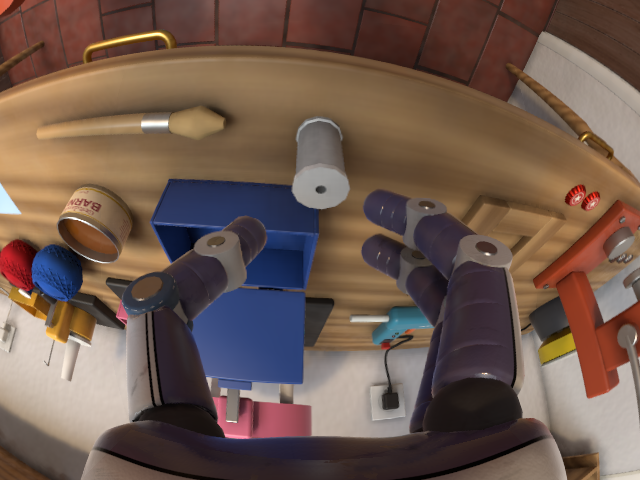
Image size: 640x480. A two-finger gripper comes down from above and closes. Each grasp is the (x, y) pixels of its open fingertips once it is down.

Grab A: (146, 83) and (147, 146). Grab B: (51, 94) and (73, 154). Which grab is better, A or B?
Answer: A

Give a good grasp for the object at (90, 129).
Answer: [[108, 98], [120, 139]]

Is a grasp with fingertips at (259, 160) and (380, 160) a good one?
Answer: Yes

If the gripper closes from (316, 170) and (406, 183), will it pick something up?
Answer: No

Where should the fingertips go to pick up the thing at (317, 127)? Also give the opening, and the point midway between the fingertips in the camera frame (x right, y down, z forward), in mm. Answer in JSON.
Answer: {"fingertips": [[278, 156], [362, 153]], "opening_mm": 50, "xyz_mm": [0, -51, 160]}

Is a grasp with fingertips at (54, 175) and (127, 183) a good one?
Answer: No

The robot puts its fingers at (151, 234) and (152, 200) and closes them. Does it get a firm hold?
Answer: No

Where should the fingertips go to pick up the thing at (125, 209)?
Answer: [[69, 181], [142, 229]]

